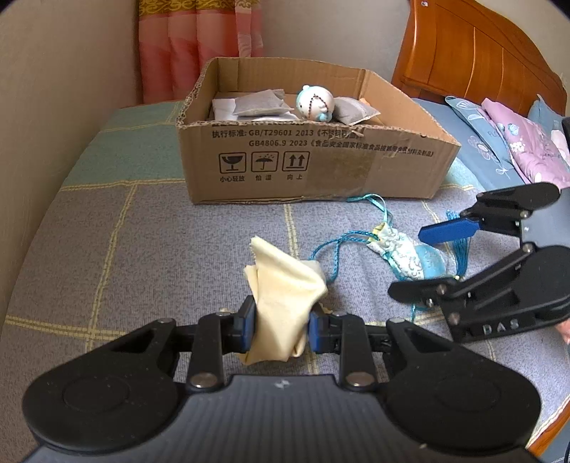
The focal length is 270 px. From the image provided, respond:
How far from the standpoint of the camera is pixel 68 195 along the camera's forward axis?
21.5 centimetres

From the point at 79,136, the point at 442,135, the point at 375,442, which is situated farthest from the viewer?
the point at 79,136

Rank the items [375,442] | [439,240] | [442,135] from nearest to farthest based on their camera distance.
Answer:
1. [375,442]
2. [439,240]
3. [442,135]

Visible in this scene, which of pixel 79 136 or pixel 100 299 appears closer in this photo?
pixel 100 299

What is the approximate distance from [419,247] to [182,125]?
0.202 metres

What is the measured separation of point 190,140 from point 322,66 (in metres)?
0.299

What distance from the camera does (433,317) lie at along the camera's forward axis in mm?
174

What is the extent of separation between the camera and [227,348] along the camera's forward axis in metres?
0.102

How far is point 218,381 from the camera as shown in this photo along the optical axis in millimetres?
60

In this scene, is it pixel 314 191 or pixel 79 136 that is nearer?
pixel 314 191

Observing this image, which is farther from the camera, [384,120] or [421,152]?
[384,120]

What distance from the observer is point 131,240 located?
190 mm

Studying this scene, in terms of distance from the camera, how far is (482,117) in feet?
2.421

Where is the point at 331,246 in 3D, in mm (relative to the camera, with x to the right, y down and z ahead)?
(39, 6, 208)

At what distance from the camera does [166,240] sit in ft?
0.638

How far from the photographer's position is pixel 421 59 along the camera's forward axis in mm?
758

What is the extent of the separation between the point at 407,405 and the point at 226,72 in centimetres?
42.2

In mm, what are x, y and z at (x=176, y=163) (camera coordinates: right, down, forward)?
(-111, -80, 257)

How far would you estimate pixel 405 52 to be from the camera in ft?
2.555

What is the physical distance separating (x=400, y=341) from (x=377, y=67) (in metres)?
1.249

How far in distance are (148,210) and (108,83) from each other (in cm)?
36.1

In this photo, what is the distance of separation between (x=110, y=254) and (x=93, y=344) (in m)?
0.075

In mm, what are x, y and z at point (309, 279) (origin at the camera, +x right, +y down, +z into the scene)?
(14, 20, 130)
